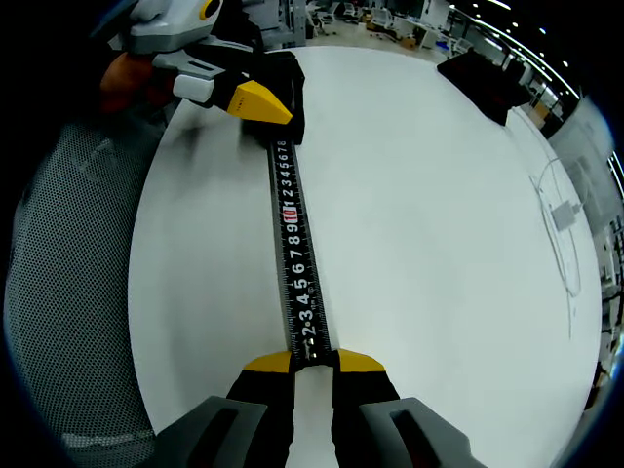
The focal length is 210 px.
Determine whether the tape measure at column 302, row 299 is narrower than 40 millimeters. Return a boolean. true
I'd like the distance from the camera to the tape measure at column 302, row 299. about 11.6 centimeters
